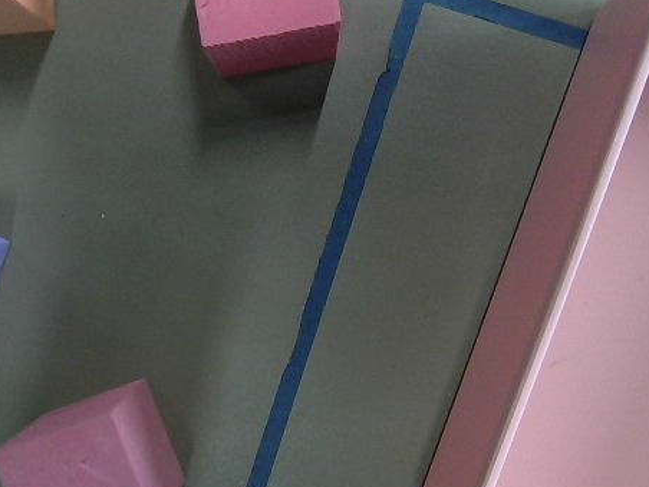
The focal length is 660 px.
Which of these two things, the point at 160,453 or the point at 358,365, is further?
the point at 358,365

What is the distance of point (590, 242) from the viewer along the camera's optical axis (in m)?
0.340

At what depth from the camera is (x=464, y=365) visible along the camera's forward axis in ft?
1.119

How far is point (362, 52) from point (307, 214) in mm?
85

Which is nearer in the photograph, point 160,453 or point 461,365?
point 160,453

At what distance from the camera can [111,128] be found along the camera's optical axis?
0.336 meters

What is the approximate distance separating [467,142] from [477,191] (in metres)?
0.025

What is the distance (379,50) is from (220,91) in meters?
0.082

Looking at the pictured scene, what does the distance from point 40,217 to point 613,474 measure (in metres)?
0.322

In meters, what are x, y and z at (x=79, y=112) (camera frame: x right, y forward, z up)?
(-0.125, 0.335, 0.067)

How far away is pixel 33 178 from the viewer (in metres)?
0.336

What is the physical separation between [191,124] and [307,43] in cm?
7.5

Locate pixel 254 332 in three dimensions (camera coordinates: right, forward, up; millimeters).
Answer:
(-36, 339, -46)

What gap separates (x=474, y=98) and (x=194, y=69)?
141 millimetres

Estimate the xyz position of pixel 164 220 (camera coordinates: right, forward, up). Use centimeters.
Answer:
(-8.2, 33.7, 1.2)

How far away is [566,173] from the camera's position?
0.284 metres

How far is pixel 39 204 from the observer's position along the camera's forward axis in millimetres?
336

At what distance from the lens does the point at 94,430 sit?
0.281 metres

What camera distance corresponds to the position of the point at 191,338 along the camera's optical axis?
33.9 centimetres

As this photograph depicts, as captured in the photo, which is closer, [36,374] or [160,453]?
[160,453]

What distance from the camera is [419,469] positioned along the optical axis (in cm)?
34.3
